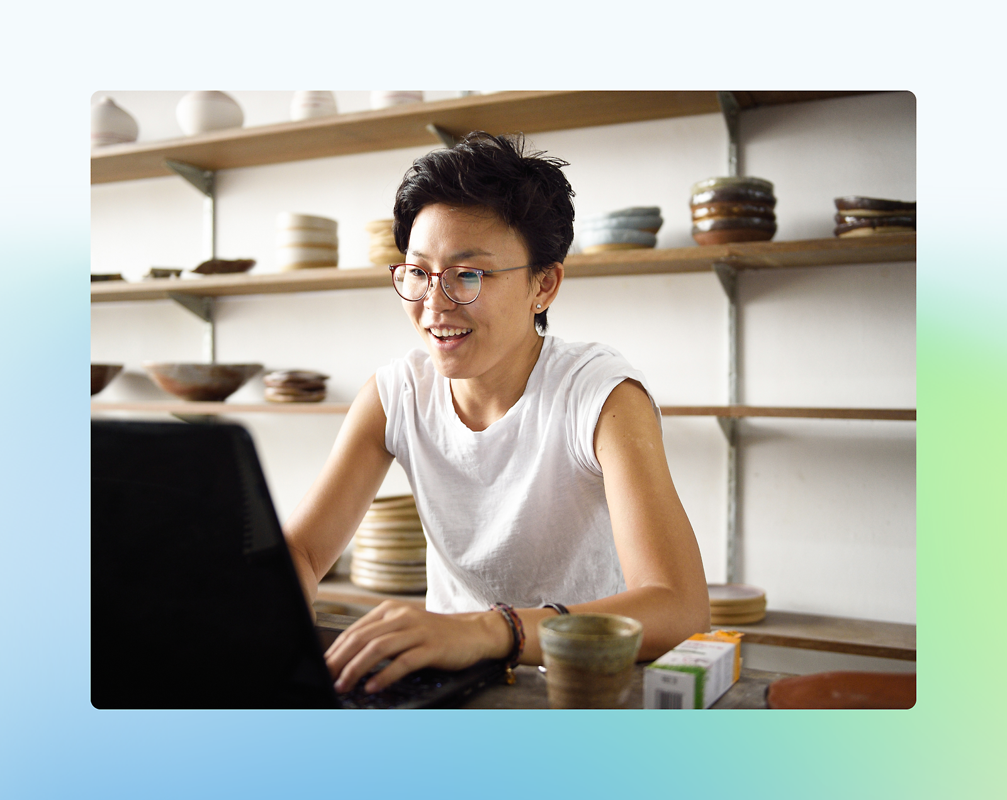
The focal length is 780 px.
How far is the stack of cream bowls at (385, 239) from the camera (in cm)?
194.9
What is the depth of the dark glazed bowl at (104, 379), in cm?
234.6
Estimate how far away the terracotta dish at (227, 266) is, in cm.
217.2
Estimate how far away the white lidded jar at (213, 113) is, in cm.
219.7
